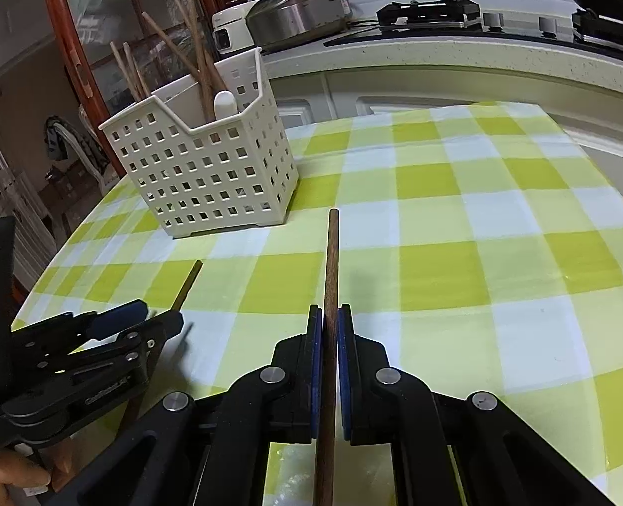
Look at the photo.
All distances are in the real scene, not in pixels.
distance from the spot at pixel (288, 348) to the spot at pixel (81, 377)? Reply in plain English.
In the real scene, the spot at pixel (288, 348) and the spot at pixel (81, 377) are separated by 11.4 centimeters, point to point.
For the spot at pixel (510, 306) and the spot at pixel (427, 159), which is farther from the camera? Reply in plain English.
Of the two, the spot at pixel (510, 306) and the spot at pixel (427, 159), the farther is the spot at pixel (427, 159).
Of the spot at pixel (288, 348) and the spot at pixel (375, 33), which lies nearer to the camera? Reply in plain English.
In this photo, of the spot at pixel (288, 348) and the spot at pixel (375, 33), the one closer to the camera is the spot at pixel (288, 348).
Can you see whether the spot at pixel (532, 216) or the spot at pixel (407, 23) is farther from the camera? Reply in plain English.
Looking at the spot at pixel (532, 216) and the spot at pixel (407, 23), the one further back is the spot at pixel (407, 23).
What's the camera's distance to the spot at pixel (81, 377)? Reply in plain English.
The z-distance from the camera to the spot at pixel (81, 377) is 11.4 centimeters.
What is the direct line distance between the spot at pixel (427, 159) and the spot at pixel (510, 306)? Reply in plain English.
Going straight from the spot at pixel (427, 159) to the spot at pixel (510, 306) covers 19.0 centimeters.
